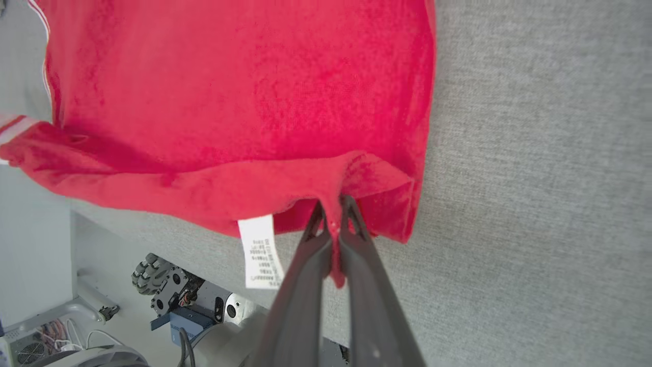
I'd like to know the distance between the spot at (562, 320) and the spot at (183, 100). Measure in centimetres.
25.4
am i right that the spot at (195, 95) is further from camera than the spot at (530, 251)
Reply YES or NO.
YES
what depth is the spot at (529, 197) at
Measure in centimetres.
11.4
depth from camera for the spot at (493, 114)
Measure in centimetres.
11.5
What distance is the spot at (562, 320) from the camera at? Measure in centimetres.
11.7
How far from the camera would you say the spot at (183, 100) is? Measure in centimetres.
17.3
